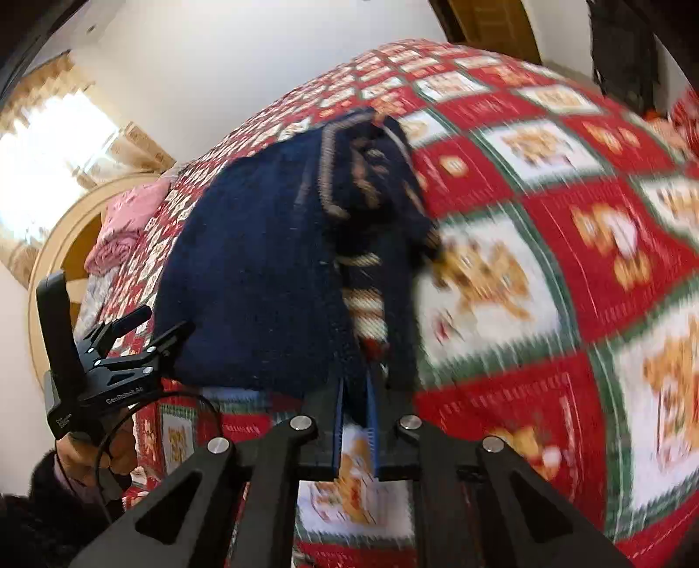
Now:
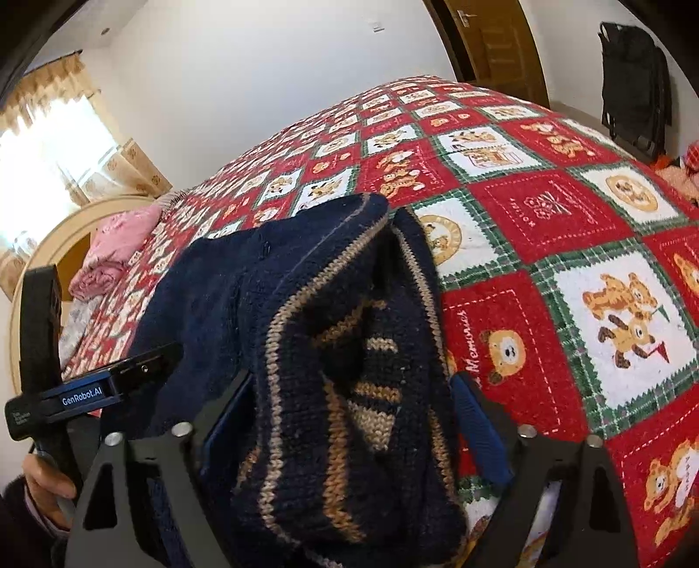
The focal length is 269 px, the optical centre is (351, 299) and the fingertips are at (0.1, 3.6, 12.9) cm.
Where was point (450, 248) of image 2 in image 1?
[419, 133]
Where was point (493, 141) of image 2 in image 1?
[458, 80]
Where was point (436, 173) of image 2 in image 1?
[413, 102]
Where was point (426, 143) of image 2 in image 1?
[407, 87]
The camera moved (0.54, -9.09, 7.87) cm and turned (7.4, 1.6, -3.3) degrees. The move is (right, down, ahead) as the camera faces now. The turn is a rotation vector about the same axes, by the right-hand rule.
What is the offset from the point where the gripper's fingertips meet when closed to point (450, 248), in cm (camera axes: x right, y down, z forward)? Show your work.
In image 1: (419, 133)
Lens distortion: too large to triangulate
Depth by eye ≈ 15.0 cm
Right of the camera ≈ 5.9 cm
Down from the camera ≈ -3.0 cm
Offset = (right, down, depth) - fingertips = (5.9, -3.0, 15.0) - (0.1, 3.6, 12.9) = (5.8, -6.6, 2.1) cm
If I closed now, would that point be between the fingertips? no
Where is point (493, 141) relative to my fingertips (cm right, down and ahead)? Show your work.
In image 1: (458, 80)
Lens distortion: too large to triangulate
Depth by eye ≈ 21.1 cm
Right of the camera ≈ 14.6 cm
Down from the camera ≈ -16.2 cm
Offset = (right, down, depth) - fingertips = (14.6, -16.2, 21.1) - (0.1, 3.6, 12.9) = (14.5, -19.8, 8.2) cm
If I closed now, would that point be between the fingertips? no
